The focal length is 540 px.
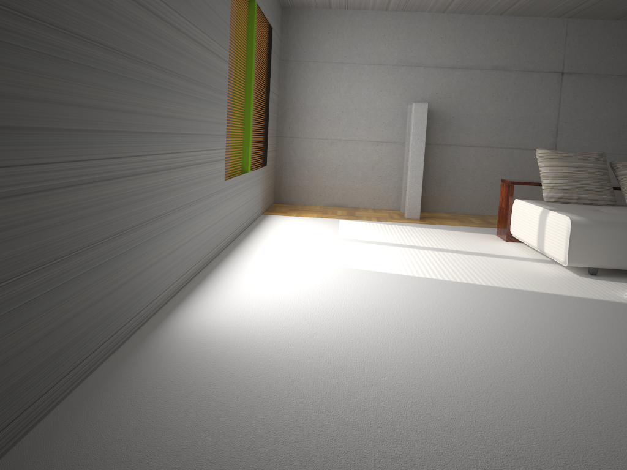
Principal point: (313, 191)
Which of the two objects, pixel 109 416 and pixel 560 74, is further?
pixel 560 74

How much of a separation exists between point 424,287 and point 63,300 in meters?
2.76

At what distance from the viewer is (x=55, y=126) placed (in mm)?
2005

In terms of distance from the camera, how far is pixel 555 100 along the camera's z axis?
8514mm

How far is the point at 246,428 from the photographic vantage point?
6.71 feet

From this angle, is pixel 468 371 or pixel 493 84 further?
pixel 493 84

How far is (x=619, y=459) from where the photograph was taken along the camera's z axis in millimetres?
1966

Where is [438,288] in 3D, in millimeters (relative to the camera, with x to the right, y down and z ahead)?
(958, 745, 4163)

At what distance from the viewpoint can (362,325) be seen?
10.7 ft

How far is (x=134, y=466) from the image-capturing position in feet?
5.85

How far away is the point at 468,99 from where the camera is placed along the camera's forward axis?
8.58 meters

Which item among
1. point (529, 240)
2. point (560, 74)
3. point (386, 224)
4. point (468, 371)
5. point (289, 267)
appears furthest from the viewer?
point (560, 74)

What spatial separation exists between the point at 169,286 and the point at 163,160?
0.84 metres

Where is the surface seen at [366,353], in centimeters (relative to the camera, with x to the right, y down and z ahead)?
(28, 84, 283)

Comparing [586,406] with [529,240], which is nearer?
[586,406]

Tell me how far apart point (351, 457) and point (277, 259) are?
3006mm

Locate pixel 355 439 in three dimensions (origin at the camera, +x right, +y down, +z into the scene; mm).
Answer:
(156, 921, 2009)

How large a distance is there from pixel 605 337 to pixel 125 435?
2.76 metres

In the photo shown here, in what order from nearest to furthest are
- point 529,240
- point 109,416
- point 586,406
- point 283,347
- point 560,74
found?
point 109,416
point 586,406
point 283,347
point 529,240
point 560,74

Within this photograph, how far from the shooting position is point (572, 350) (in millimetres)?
3019

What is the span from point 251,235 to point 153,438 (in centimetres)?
400

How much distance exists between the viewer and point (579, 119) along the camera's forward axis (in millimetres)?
8521

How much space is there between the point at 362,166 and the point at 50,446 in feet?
23.7
